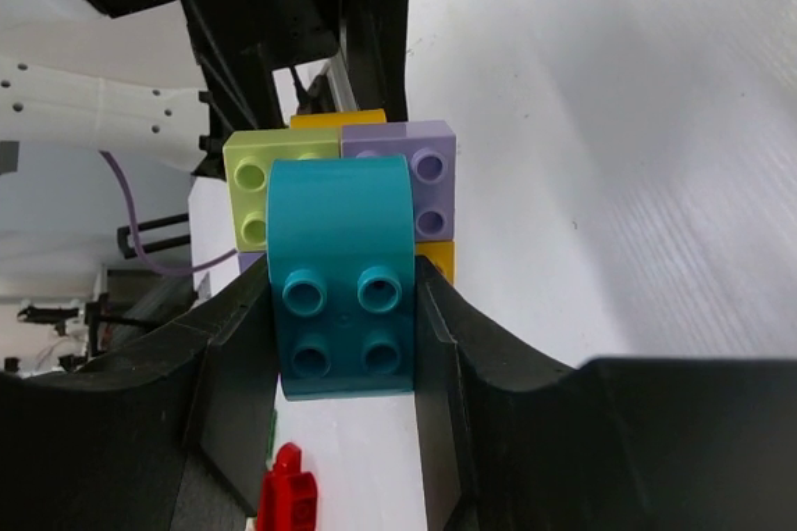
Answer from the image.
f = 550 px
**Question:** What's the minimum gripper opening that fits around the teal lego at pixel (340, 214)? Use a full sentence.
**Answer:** The estimated width of the teal lego at pixel (340, 214) is 3.1cm.

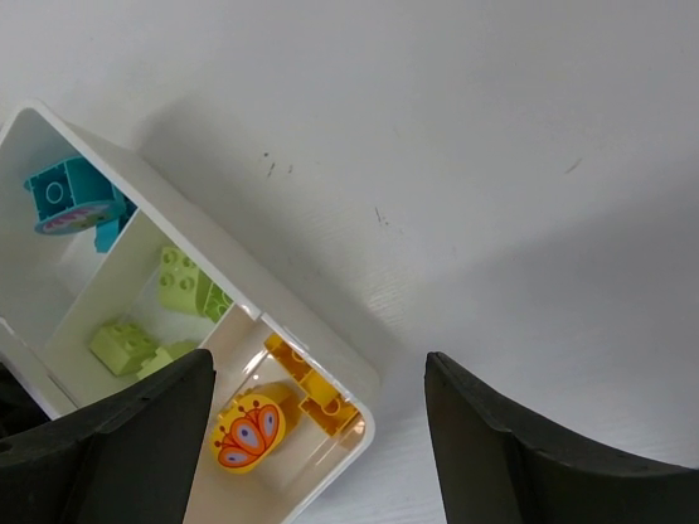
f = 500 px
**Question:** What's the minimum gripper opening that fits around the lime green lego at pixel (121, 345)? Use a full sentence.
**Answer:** The estimated width of the lime green lego at pixel (121, 345) is 4.0cm.

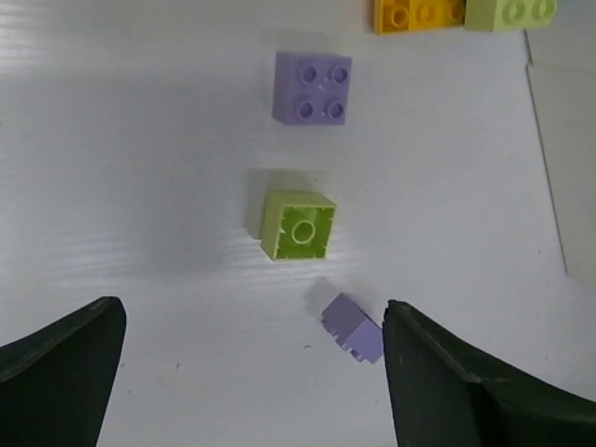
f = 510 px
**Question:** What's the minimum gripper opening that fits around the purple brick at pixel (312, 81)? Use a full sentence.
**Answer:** The estimated width of the purple brick at pixel (312, 81) is 3.5cm.

